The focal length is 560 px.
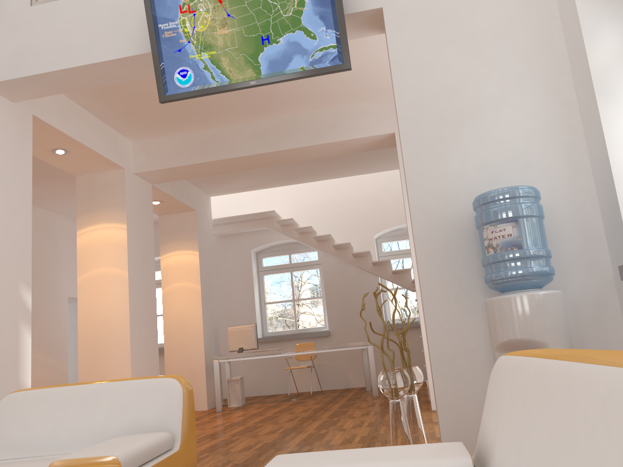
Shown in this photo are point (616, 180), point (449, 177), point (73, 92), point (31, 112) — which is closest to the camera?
point (616, 180)

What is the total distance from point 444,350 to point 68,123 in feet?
13.9

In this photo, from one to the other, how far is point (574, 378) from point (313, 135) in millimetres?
5745

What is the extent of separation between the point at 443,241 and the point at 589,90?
123 cm

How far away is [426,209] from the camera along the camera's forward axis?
11.8ft

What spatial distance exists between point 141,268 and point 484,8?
15.4 ft

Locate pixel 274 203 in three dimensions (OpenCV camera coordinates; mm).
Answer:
(-704, -572, 10563)

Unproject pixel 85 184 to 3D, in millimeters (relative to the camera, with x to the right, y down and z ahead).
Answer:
(-2679, -578, 6636)

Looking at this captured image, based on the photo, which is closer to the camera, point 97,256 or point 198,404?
point 97,256

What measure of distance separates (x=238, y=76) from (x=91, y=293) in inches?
142

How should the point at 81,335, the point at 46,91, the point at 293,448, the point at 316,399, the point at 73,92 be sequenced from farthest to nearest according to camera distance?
the point at 316,399, the point at 81,335, the point at 73,92, the point at 46,91, the point at 293,448

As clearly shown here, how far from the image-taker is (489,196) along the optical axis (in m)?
3.14

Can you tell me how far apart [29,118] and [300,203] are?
6.00 m

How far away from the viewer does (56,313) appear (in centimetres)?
924

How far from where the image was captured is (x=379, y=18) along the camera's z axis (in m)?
4.05

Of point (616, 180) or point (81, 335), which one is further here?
point (81, 335)

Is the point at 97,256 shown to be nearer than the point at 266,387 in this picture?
Yes

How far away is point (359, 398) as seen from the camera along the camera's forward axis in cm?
762

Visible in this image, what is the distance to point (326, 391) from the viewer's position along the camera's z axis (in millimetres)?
9382

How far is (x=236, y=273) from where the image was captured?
10.4 metres

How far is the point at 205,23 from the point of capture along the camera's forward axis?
3.93 meters

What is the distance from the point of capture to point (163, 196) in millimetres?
7842

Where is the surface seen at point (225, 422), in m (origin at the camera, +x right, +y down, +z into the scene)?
(-0.98, 2.15, 6.38)
